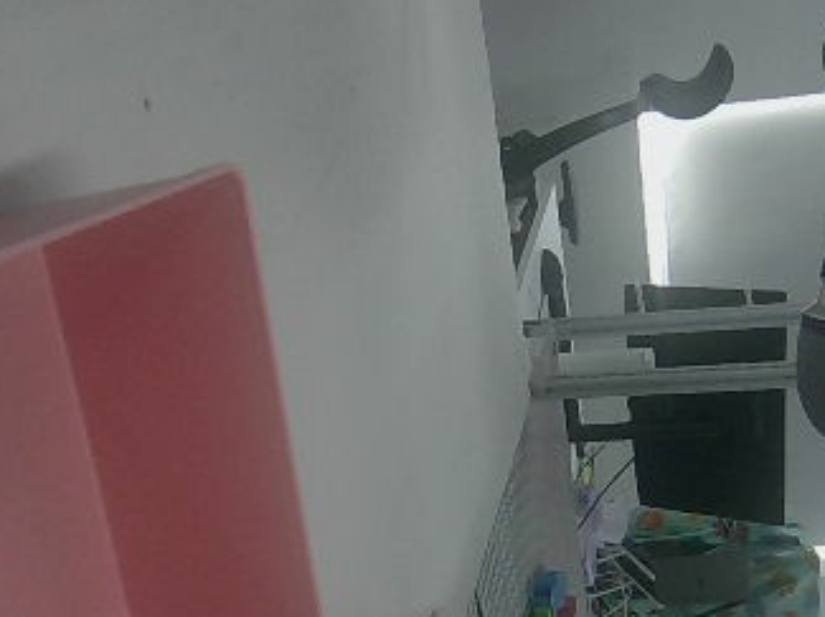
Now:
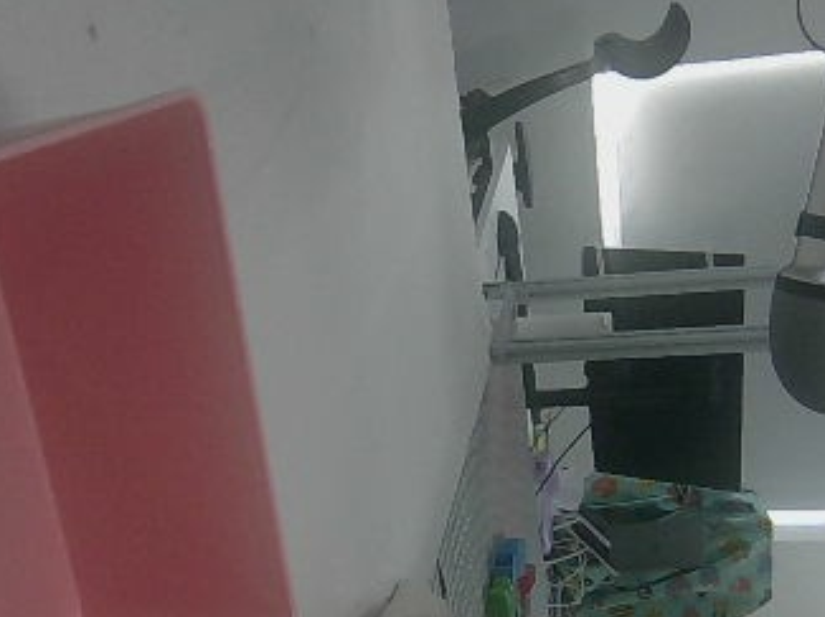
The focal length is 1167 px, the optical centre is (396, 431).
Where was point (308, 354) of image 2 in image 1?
[346, 392]
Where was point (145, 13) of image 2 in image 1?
[195, 85]
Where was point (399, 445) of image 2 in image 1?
[436, 478]
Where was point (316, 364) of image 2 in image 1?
[353, 401]
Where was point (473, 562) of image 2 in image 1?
[511, 592]
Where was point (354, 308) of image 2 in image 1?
[391, 348]
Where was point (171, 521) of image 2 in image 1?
[212, 546]
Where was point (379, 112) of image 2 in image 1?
[417, 162]
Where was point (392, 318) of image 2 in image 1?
[429, 357]
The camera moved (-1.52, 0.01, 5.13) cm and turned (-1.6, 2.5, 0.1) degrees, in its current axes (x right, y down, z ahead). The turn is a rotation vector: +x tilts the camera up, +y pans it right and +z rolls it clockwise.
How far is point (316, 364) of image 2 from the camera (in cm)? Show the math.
Same point in image 1: (353, 401)
Lens distortion: small
Corrected for the turn = (353, 401) rotated by (1.6, -2.5, -0.1) degrees = (302, 368)
Disparity in x = 302 - 316 = -14 px
Pixels from centre = 302 - 396 = -94 px
Depth = (focal length · move right - pixels from centre · move ahead) / disparity = (1167 · (-1.52) - (-94) · 5.13) / (-14) = (-1773.84 - (-482.22)) / (-14) = -1291.62 / (-14) = 92.3 cm
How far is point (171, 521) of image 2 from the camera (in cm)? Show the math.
Same point in image 1: (212, 546)
Lens distortion: small
Corrected for the turn = (212, 546) rotated by (1.6, -2.5, -0.1) degrees = (160, 514)
Disparity in x = 160 - 171 = -11 px
Pixels from centre = 160 - 396 = -236 px
Depth = (focal length · move right - pixels from centre · move ahead) / disparity = (1167 · (-1.52) - (-236) · 5.13) / (-11) = (-1773.84 - (-1210.68)) / (-11) = -563.16 / (-11) = 51.2 cm
